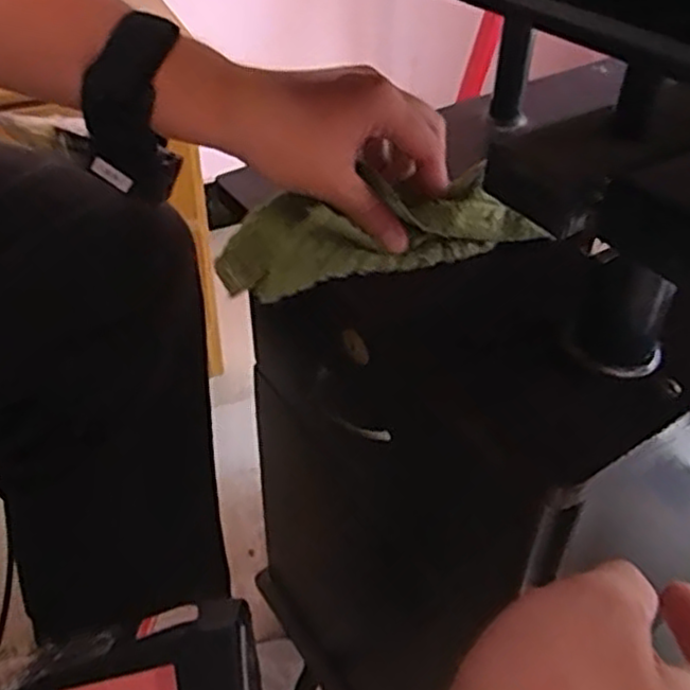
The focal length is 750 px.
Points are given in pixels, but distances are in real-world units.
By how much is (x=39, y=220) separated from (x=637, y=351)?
0.37 m

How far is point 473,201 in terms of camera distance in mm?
425

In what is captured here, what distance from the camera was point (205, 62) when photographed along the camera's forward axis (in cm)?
39.3

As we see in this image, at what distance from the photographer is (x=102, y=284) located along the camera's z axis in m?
0.52

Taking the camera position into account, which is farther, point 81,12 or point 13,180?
point 13,180

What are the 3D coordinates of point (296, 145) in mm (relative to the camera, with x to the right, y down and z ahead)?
(-26, -108, 398)

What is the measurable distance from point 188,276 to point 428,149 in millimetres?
226

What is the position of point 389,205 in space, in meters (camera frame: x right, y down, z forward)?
(0.025, -0.080, 0.425)

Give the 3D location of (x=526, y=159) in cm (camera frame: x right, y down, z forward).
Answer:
(6.4, -6.6, 26.3)

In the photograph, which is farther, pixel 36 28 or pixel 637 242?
pixel 36 28

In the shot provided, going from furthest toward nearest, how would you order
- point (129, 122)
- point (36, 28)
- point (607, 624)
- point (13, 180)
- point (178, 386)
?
point (178, 386) > point (13, 180) > point (129, 122) > point (36, 28) > point (607, 624)

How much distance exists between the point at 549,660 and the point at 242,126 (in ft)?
0.98

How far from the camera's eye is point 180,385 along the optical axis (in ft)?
1.87

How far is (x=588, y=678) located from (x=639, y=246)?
116 millimetres

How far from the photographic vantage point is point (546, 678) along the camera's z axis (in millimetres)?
191

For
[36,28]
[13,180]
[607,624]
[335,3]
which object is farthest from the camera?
[335,3]

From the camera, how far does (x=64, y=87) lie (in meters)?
0.38

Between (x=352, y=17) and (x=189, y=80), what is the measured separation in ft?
2.96

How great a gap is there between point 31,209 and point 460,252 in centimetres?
27.9

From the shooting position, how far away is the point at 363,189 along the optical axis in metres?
0.42

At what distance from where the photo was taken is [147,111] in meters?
0.39

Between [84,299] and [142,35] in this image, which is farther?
[84,299]

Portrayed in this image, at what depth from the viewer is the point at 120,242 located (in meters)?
0.52
